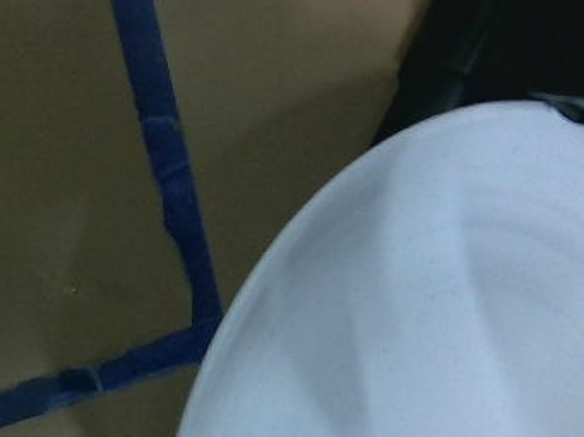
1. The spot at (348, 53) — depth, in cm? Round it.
Approximately 21 centimetres.
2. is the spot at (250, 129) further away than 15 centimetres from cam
Yep.
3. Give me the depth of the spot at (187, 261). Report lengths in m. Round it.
It's about 0.20 metres away.
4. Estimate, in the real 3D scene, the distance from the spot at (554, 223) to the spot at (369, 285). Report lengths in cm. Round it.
approx 5 centimetres
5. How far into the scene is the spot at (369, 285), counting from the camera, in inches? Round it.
The spot at (369, 285) sits about 8 inches away.
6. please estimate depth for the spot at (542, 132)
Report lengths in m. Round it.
Roughly 0.20 metres from the viewpoint.
